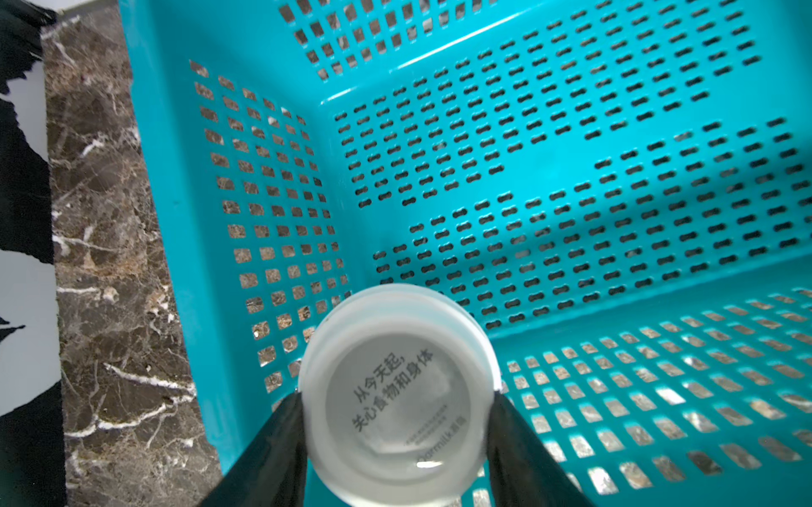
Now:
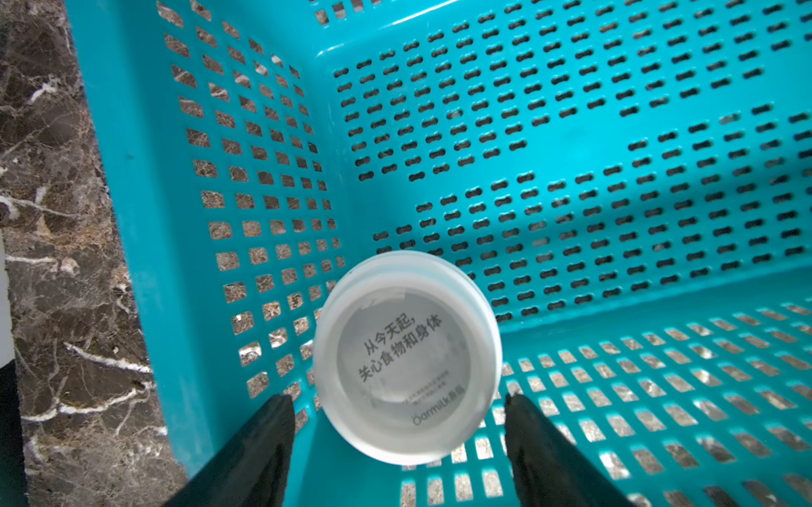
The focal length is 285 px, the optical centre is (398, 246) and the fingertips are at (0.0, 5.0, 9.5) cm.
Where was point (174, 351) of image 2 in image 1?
[209, 353]
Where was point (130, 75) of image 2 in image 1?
[177, 142]
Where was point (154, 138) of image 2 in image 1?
[193, 187]
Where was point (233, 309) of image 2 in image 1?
[253, 319]
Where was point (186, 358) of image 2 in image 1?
[218, 359]
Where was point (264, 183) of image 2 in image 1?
[277, 215]
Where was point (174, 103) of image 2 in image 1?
[208, 158]
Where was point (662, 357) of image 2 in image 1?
[635, 353]
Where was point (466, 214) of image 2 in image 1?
[454, 232]
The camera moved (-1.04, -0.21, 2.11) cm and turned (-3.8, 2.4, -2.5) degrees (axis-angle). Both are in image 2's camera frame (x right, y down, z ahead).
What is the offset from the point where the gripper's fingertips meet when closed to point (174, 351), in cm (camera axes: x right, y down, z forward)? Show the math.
Match in image 1: (209, 353)
Lens distortion: small
Without the rotation = (209, 353) rotated by (3.8, -2.4, 2.5) degrees = (192, 326)
Shift in y = 326 - 351 = -25 px
Pixels from centre = 326 - 246 = 80 px
Depth = (focal length * move down - pixels from centre * move ahead) / shift = (285 * (-0.21) - 80 * 2.11) / (-25) = (-59.85 - 168.8) / (-25) = -228.65 / (-25) = 9.1 cm
Right of the camera ≈ -7.2 cm
Down from the camera ≈ 3.2 cm
Offset = (right, down, depth) - fingertips = (-7.2, 3.2, 9.1) - (0.0, 5.0, 9.5) = (-7.2, -1.8, -0.4) cm
Between the fingers? no
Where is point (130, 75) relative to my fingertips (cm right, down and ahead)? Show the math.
Match in image 1: (177, 142)
Lens distortion: small
Without the rotation = (177, 142) rotated by (3.8, -2.4, 2.5) degrees = (156, 105)
Shift in y = 105 - 75 = 30 px
Pixels from centre = 105 - 246 = -141 px
Depth = (focal length * move down - pixels from centre * move ahead) / shift = (285 * (-0.21) - (-141) * 2.11) / 30 = (-59.85 - (-297.51)) / 30 = 237.66 / 30 = 7.9 cm
Right of the camera ≈ -7.5 cm
Down from the camera ≈ -4.5 cm
Offset = (right, down, depth) - fingertips = (-7.5, -4.5, 7.9) - (0.0, 5.0, 9.5) = (-7.5, -9.5, -1.6) cm
Between the fingers? no
